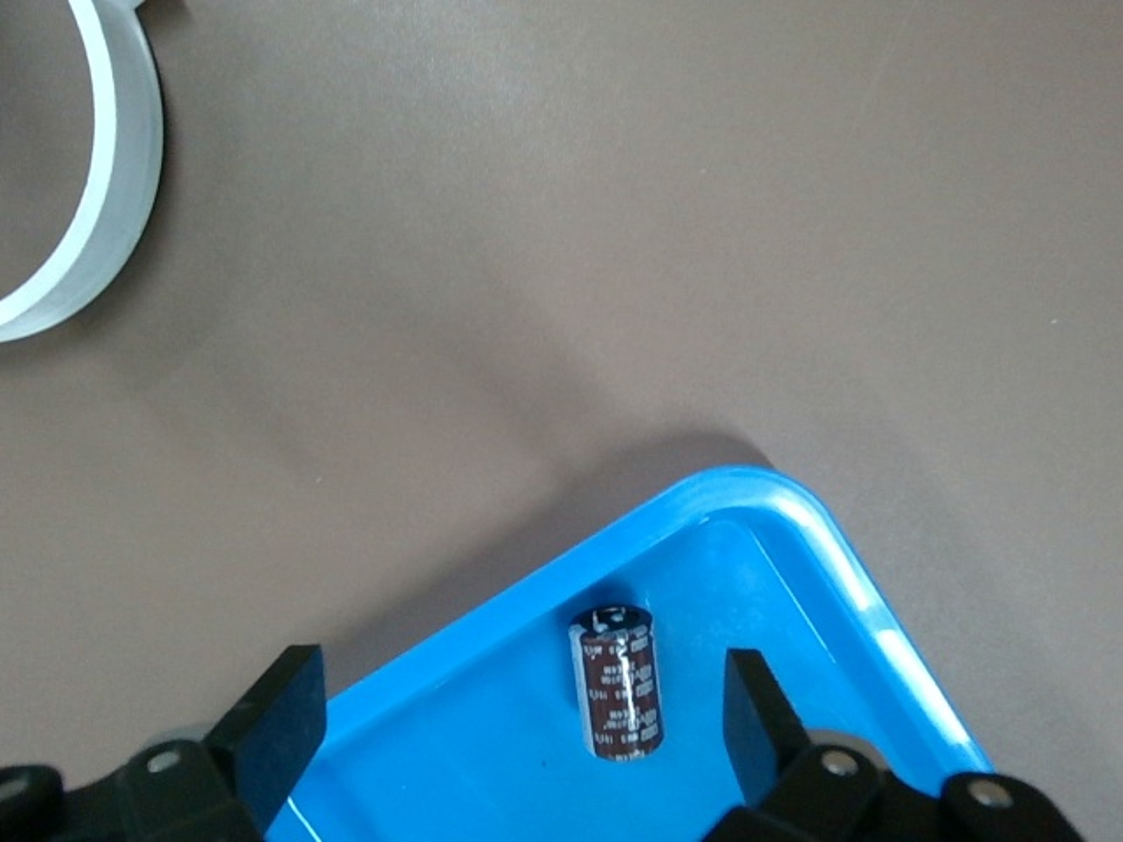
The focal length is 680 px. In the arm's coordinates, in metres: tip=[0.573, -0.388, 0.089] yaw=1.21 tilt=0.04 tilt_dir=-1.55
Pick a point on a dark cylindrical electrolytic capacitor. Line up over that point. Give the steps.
Dark cylindrical electrolytic capacitor: at (609, 639)
Where the gripper would land: (543, 596)
Error right in the picture ~ 0.022 m
Error up in the picture ~ -0.015 m
Picture right, in the arm's axes = (cos(yaw), sin(yaw)) = (cos(1.21), sin(1.21)) = (0.353, 0.936)
Picture up, in the arm's axes = (-sin(yaw), cos(yaw)) = (-0.936, 0.353)
Move = error right * picture right + error up * picture up = 0.022 * (0.353, 0.936) + (-0.015) * (-0.936, 0.353) = (0.022, 0.015) m
Goal = tip + move = (0.573, -0.388) + (0.022, 0.015) = (0.595, -0.373) m
Distance to move = sqrt(0.022**2 + 0.015**2) = 0.027 m
Lined up already (within 0.02 m)? 0.027 >= 0.02, so no
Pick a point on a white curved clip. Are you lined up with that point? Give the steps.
White curved clip: at (95, 246)
Where the gripper would land: (543, 596)
Error right in the picture ~ -0.153 m
Error up in the picture ~ 0.120 m
Picture right, in the arm's axes = (cos(yaw), sin(yaw)) = (cos(1.21), sin(1.21)) = (0.353, 0.936)
Picture up, in the arm's axes = (-sin(yaw), cos(yaw)) = (-0.936, 0.353)
Move = error right * picture right + error up * picture up = -0.153 * (0.353, 0.936) + 0.120 * (-0.936, 0.353) = (-0.166, -0.101) m
Goal = tip + move = (0.573, -0.388) + (-0.166, -0.101) = (0.407, -0.489) m
Distance to move = sqrt((-0.166)**2 + (-0.101)**2) = 0.194 m
Lined up (within 0.02 m)? 0.194 >= 0.02, so no
